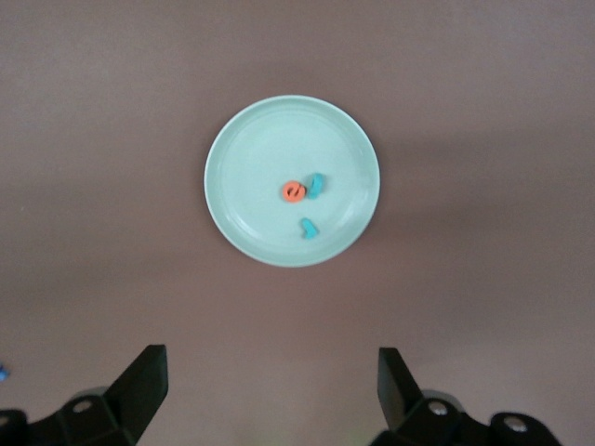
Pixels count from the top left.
- the green plate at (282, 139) along-axis distance ahead of gripper: 0.26 m.
- tool-frame up/down offset to the green plate: Up 0.13 m.
